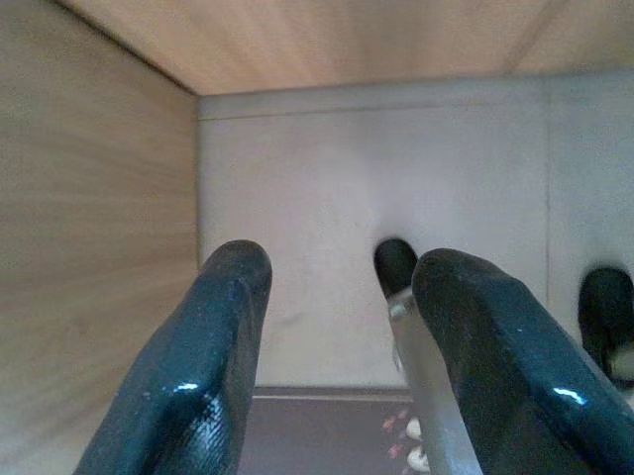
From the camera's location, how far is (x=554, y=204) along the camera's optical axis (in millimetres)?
618

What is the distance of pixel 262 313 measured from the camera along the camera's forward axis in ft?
0.292

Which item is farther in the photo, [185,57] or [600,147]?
[600,147]

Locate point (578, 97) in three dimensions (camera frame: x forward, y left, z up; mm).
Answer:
(606, -392, 210)

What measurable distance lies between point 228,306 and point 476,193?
2.067 ft

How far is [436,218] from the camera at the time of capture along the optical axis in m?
0.644

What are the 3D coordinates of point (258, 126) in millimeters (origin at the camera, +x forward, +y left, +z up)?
(674, 104, 184)

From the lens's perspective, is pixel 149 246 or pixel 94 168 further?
pixel 149 246

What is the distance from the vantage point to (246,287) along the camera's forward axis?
0.074m

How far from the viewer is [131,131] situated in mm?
510

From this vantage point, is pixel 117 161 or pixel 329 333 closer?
pixel 117 161

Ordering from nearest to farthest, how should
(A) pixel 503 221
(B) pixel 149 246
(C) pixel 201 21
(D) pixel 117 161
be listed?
(C) pixel 201 21
(D) pixel 117 161
(B) pixel 149 246
(A) pixel 503 221

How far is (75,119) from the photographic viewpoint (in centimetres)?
42.1

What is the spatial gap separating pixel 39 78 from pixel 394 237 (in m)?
0.500

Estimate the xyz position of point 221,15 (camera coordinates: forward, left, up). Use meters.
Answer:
(0.410, 0.102, 0.227)

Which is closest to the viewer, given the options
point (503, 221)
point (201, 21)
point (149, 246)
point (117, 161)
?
point (201, 21)

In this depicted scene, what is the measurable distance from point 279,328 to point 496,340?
0.647m

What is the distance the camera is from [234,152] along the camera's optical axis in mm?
682

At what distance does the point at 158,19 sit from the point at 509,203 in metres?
0.540

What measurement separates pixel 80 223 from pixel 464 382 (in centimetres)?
45.8

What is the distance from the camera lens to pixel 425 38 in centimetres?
47.0

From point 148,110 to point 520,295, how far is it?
57.4 centimetres

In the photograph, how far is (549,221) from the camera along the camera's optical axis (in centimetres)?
61.9
